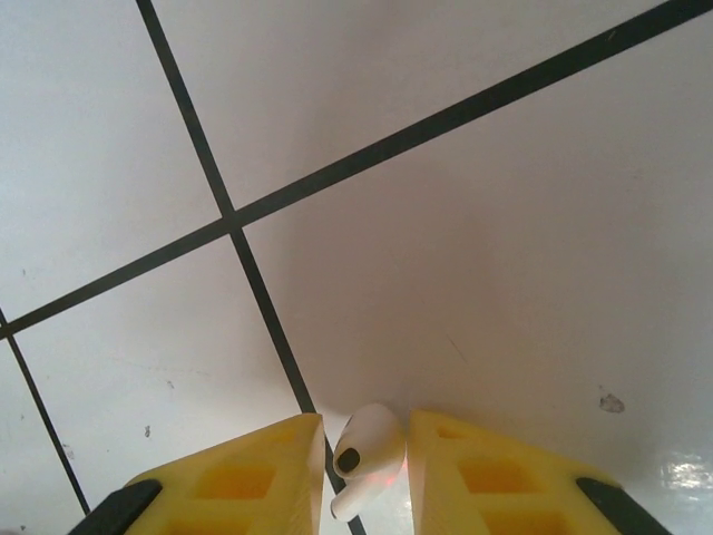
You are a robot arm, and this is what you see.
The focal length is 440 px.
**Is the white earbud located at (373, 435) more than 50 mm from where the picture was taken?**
yep

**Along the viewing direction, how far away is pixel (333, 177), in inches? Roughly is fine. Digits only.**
4

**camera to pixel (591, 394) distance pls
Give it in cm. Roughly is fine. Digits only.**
8

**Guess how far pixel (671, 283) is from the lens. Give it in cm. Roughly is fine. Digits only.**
7

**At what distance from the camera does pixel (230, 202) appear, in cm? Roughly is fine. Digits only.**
10

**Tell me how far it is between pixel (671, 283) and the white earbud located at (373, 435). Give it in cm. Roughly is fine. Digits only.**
6

